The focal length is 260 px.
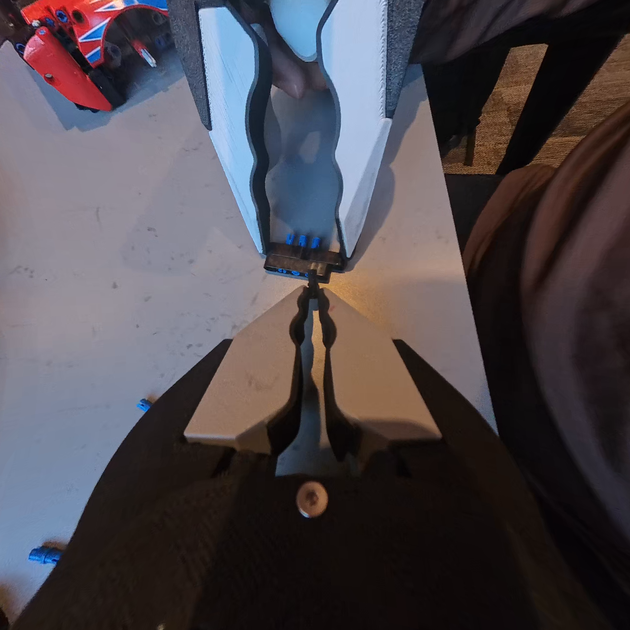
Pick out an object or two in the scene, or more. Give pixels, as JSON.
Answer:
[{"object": "small black pin", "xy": [312, 281]}]

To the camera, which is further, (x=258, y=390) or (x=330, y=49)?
(x=330, y=49)

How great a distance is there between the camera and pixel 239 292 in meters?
0.160

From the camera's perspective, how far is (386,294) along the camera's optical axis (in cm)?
15.3

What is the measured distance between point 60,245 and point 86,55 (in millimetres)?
124

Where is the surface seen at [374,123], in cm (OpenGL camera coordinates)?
(2.5, 7.9, -11.0)

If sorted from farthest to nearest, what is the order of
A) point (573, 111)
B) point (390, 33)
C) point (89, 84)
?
point (573, 111)
point (89, 84)
point (390, 33)

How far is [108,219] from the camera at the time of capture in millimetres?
179

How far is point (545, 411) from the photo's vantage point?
0.163 meters

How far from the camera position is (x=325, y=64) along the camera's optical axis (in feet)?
0.343

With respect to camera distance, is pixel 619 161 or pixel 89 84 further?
pixel 89 84

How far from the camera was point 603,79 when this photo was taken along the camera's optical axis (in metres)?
0.965

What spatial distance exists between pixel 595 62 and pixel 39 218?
1.575 ft

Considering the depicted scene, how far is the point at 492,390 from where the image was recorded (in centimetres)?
20.6

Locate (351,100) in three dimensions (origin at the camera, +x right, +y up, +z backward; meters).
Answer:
(0.015, 0.088, -0.108)

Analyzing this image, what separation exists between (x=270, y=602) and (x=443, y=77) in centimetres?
97.1

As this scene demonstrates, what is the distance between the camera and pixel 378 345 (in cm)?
9.3

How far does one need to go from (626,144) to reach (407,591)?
22.1 cm
